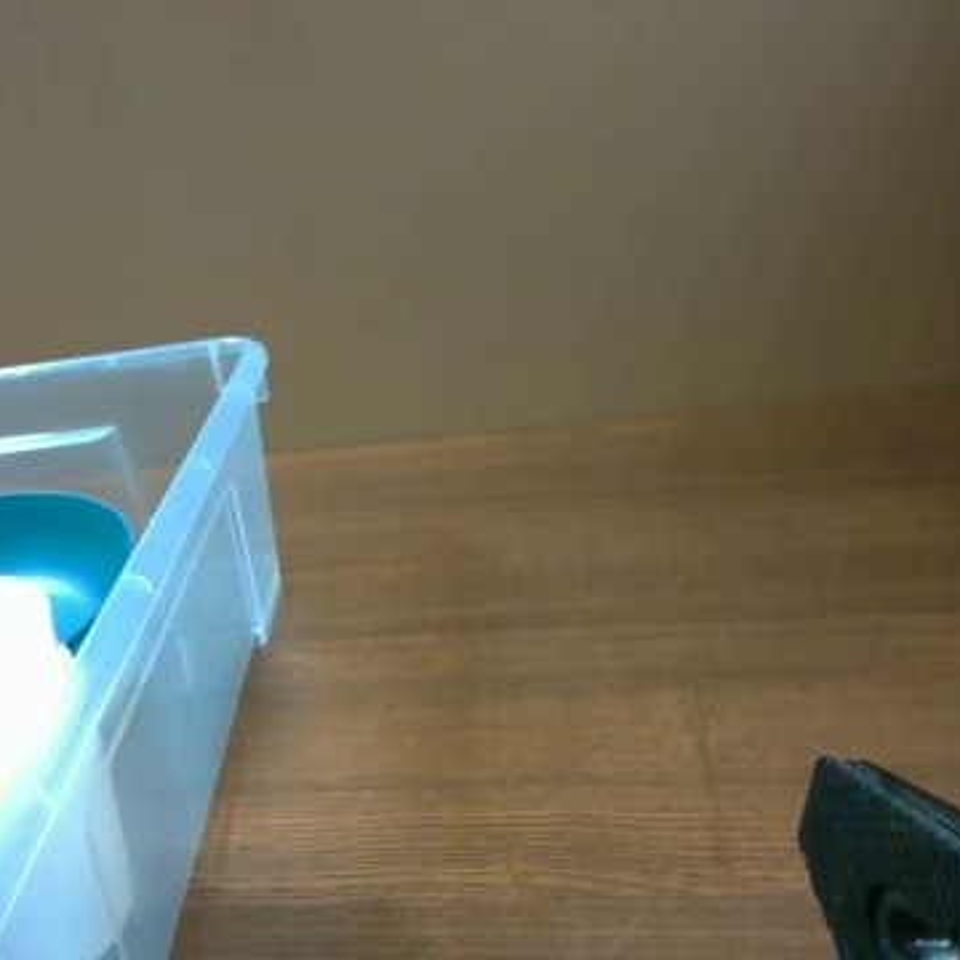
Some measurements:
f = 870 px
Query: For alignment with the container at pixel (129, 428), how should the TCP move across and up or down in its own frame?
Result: 15.8 cm left; 10.1 cm down
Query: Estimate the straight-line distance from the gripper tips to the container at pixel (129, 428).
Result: 41.3 cm
